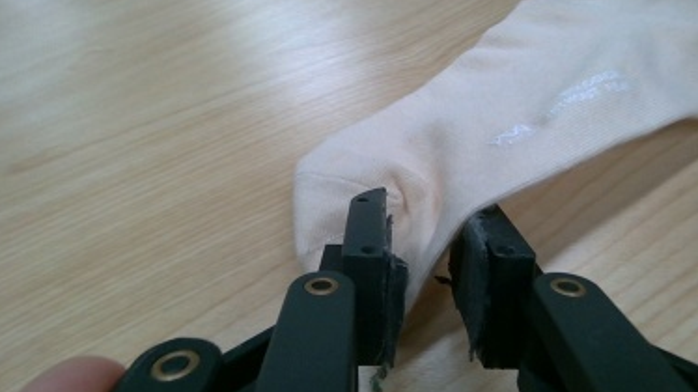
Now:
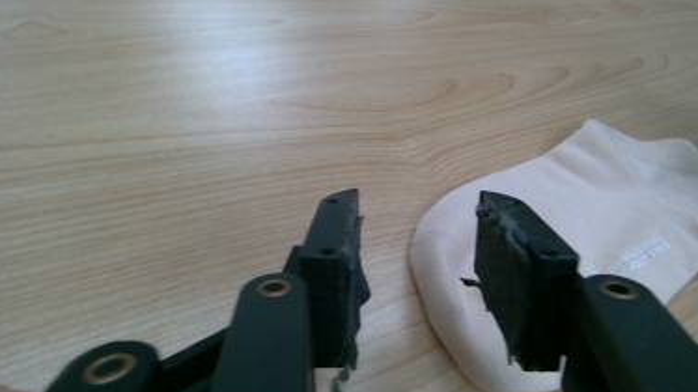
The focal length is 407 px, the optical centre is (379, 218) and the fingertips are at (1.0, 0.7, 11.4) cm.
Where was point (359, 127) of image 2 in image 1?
[374, 45]
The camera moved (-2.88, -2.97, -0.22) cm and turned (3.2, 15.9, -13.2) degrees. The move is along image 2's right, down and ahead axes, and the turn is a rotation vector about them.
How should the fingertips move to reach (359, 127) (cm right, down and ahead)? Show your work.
Same point in image 1: (374, 45)
Lens distortion: small
With the camera's turn undone = (374, 45) rotated by (-3.2, -15.9, 13.2) degrees = (298, 57)
Shift in y = 57 - 127 = -70 px
Pixels from centre = 57 - 218 = -161 px
Depth = (focal length * move down - pixels from centre * move ahead) / shift = (407 * (-2.97) - (-161) * (-0.22)) / (-70) = (-1208.79 - 35.42) / (-70) = -1244.21 / (-70) = 17.8 cm
Right of the camera = (x - centre x) * depth / focal length = (359 - 379) * 17.8 / 407 = -0.9 cm
Down from the camera = (y - centre y) * depth / focal length = (127 - 218) * 17.8 / 407 = -4.0 cm
Offset = (right, down, depth) - fingertips = (-0.9, -4.0, 17.8) - (1.0, 0.7, 11.4) = (-1.9, -4.7, 6.4) cm
Between the fingers? no
